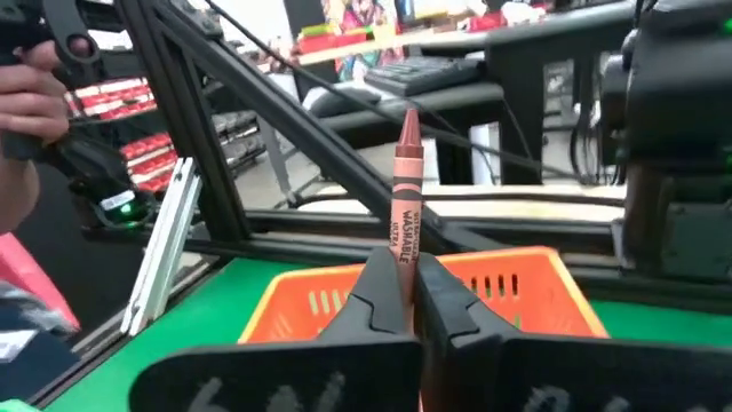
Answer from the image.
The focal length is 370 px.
Which has the larger depth value, the surface at (661, 96) or the surface at (435, 87)? Reply in plain English.

The surface at (435, 87), it's more distant.

Which one is more in the foreground, the surface at (397, 287) or the reddish-brown crayon @ (403, 196)? Reply in plain English.

Looks like the surface at (397, 287).

Is the surface at (566, 119) nearer to the camera than the surface at (237, 292), or the other way round? Reply in plain English.

The surface at (237, 292) is in front.

Find the real distance, not the image one, between the reddish-brown crayon @ (403, 196) and the surface at (146, 74). Use millimeters. Reply in plain English.

Roughly 291 millimetres.

